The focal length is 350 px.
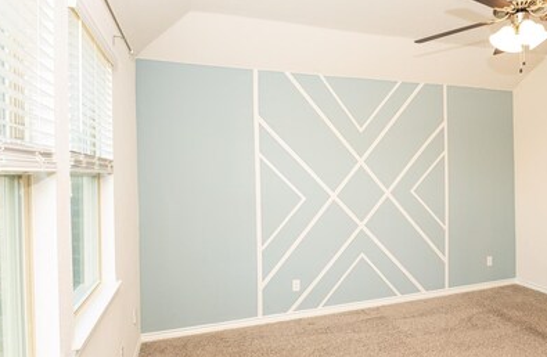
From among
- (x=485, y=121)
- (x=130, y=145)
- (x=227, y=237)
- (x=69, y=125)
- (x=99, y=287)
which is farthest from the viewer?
(x=485, y=121)

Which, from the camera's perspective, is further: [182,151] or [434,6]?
[182,151]

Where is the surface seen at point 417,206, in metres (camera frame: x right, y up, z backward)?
(1.81, -0.35, -4.11)

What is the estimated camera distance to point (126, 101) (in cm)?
290

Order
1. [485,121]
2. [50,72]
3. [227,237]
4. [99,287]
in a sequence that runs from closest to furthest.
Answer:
[50,72] < [99,287] < [227,237] < [485,121]

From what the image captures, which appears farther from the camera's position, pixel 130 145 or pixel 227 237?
pixel 227 237

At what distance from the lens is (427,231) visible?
415 centimetres

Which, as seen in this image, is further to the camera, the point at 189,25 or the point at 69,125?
the point at 189,25

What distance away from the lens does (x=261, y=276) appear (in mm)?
3704

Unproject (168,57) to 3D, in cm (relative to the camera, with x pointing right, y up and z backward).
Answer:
(-97, 116, -337)

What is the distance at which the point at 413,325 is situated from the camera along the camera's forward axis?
342 cm

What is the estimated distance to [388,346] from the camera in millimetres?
3061

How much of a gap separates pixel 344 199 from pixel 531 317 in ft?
7.54

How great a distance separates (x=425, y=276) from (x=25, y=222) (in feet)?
13.3

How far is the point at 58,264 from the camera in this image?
142 cm

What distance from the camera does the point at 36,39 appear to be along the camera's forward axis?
129cm

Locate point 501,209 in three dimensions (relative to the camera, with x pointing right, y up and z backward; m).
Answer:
(3.13, -0.42, -4.39)

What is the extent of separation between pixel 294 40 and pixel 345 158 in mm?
1410

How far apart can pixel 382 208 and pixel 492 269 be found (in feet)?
6.12

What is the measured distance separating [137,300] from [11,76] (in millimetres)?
2586

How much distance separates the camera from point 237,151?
3.62m

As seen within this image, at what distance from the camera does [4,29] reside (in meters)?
1.10

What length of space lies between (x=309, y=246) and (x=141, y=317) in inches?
68.4
